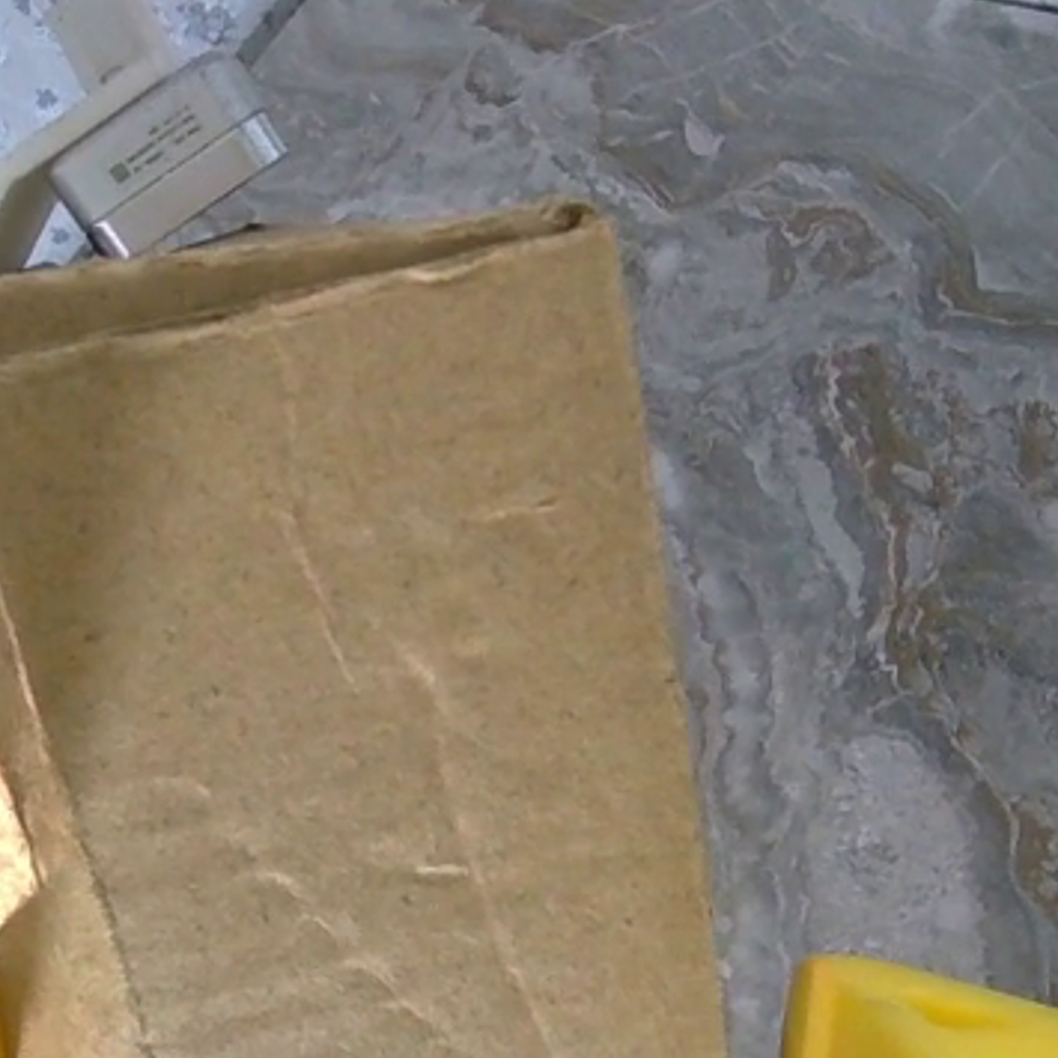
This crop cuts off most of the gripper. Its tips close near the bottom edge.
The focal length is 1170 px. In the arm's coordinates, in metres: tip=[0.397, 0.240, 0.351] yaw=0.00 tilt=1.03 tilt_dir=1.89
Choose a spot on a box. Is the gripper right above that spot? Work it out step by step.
Box: at (320, 758)
Where the gripper would land: (395, 1020)
Offset right in the image ~ 0.008 m (as if seen from straight overhead; perspective puts the point's pixel left of the landing spot)
Offset up in the image ~ 0.013 m
Image right, in the arm's axes = (cos(yaw), sin(yaw)) = (cos(0.00), sin(0.00)) = (1.000, 0.000)
Image up, in the arm's axes = (-sin(yaw), cos(yaw)) = (0.000, 1.000)
Move = offset right * image right + offset up * image up = 0.008 * (1.000, 0.000) + 0.013 * (0.000, 1.000) = (0.008, 0.013) m
New position = tip + move = (0.397, 0.240) + (0.008, 0.013) = (0.405, 0.253) m
Length of the move = sqrt(0.008**2 + 0.013**2) = 0.015 m
Lined up (within 0.02 m)? 0.015 < 0.02, so yes
